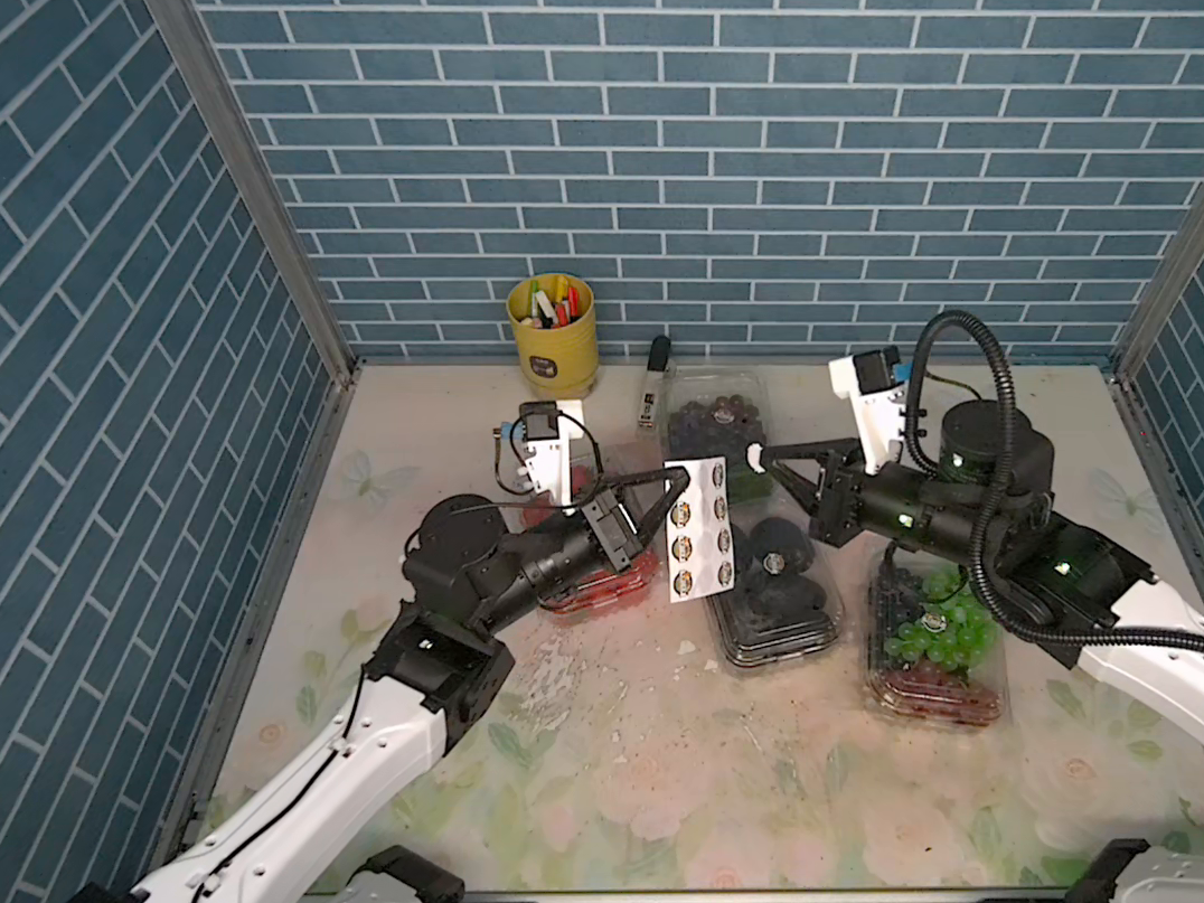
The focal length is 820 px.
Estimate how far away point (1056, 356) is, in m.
1.280
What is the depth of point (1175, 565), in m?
1.034
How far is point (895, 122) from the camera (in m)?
0.978
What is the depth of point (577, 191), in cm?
105.0
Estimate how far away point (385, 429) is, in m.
1.152
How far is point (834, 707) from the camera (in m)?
0.905
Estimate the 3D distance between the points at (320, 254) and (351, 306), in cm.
9.0
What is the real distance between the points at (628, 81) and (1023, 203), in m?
0.525
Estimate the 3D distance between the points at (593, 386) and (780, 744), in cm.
56.0
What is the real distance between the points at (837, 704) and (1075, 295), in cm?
69.2
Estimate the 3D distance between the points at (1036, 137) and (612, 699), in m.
0.827
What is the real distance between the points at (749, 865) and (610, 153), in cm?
80.8
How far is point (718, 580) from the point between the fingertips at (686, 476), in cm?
10.2
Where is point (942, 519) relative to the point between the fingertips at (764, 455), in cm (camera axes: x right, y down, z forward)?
12.0, 4.3, -10.7
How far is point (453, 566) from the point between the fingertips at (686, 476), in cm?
21.9
